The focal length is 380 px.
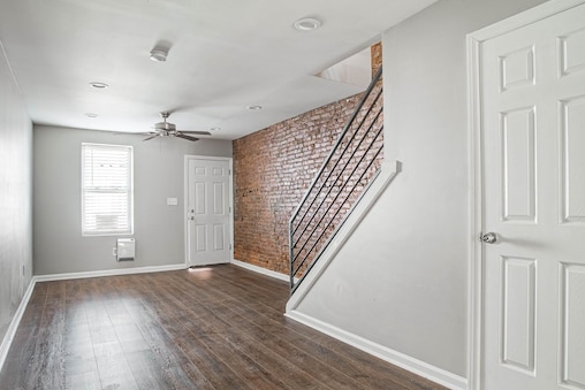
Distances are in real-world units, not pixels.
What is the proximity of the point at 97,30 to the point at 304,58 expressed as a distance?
1.67m

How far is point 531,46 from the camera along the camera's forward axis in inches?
79.7

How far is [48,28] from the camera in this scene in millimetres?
2949

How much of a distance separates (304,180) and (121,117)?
291 centimetres

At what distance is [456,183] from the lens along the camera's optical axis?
7.82 feet

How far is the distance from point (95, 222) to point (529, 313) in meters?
6.71

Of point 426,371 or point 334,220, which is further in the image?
point 334,220

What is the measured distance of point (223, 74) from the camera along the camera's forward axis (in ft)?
13.0

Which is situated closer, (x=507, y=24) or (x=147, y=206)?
(x=507, y=24)

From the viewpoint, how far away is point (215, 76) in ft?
13.2

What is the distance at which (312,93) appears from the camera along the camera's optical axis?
4606 millimetres

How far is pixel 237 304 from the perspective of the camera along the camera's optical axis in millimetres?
4625

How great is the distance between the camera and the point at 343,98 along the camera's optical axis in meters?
4.78

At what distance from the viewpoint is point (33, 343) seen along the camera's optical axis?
346 cm

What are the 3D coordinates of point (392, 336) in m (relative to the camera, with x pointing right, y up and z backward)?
(0.76, -1.08, -2.82)

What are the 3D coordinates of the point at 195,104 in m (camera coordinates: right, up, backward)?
(-1.27, 1.20, -5.11)

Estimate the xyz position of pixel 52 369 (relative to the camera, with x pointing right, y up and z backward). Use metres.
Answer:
(-1.77, -1.30, -2.89)

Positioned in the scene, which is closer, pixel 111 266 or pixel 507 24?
pixel 507 24

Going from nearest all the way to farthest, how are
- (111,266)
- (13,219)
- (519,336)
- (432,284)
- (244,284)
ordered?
(519,336) < (432,284) < (13,219) < (244,284) < (111,266)

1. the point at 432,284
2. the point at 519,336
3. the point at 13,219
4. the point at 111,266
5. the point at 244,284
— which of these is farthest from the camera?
the point at 111,266

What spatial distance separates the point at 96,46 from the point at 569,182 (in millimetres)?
3541

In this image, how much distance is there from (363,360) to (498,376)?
99 centimetres

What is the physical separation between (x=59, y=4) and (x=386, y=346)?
3317mm
